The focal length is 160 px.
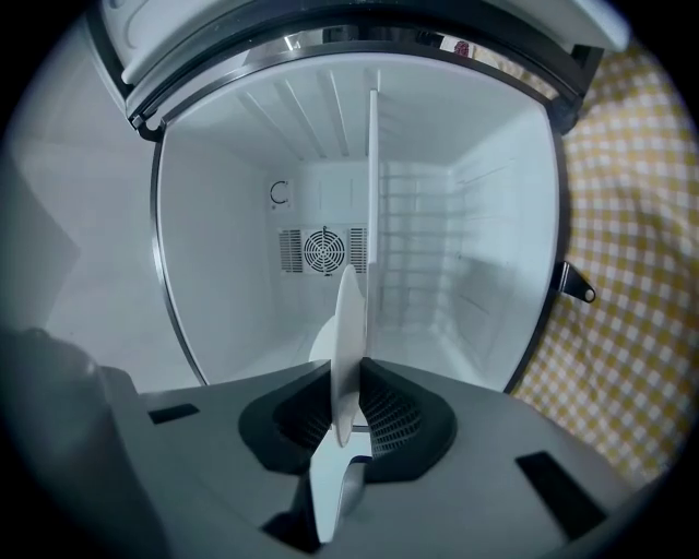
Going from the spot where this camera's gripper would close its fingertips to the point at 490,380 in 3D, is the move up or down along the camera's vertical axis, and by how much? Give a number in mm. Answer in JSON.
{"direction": "down", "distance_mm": 80}

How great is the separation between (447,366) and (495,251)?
0.20 m

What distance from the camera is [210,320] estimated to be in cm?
19.3

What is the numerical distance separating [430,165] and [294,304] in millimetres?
390

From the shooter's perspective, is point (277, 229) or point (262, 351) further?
point (277, 229)

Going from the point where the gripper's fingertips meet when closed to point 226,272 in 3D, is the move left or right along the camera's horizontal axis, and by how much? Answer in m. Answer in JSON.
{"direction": "left", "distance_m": 0.185}

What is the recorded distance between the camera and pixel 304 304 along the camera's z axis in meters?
0.35

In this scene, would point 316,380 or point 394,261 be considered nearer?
point 316,380

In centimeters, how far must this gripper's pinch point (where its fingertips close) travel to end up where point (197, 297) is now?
20.9

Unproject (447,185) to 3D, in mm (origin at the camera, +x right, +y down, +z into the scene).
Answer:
(183, -177, 258)

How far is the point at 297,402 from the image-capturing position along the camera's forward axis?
61 millimetres

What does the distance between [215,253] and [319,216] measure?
18.6 cm

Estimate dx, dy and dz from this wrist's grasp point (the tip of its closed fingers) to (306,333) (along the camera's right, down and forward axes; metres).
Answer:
(-0.084, 0.061, 0.227)

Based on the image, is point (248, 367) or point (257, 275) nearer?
point (248, 367)

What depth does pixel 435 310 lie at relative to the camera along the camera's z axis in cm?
32.5

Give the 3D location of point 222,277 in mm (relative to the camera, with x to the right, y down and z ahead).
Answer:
(-194, -2, 216)

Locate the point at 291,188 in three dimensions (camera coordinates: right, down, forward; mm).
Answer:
(-112, -176, 286)

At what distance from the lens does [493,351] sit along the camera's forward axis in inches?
6.48

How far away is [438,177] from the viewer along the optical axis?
0.26 metres

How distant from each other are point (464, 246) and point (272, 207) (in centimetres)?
36.5

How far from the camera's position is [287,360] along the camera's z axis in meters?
0.26

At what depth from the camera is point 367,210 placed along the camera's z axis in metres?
0.28

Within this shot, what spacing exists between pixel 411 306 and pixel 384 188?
23.6cm

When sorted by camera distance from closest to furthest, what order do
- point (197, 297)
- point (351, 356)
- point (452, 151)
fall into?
point (351, 356), point (197, 297), point (452, 151)

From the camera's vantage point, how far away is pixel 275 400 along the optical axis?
0.05 meters

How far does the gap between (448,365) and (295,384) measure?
0.28m

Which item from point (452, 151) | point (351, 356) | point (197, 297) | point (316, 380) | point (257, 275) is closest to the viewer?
point (316, 380)
